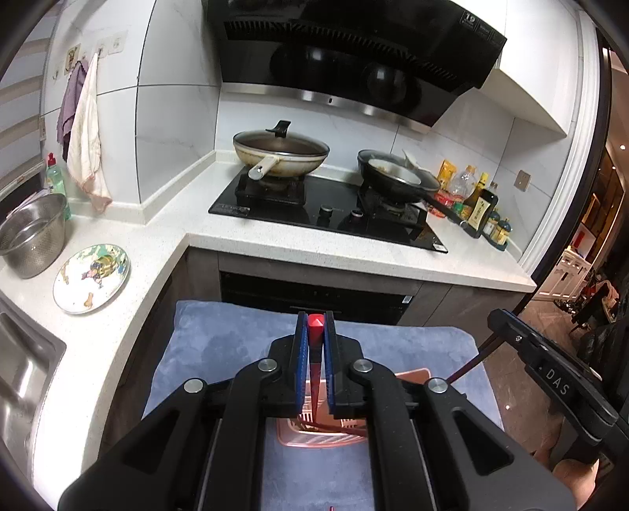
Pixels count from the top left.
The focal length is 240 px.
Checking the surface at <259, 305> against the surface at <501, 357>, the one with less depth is the surface at <259, 305>.
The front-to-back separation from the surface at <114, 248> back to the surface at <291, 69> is 28 cm.
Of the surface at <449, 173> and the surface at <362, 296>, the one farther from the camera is the surface at <449, 173>.
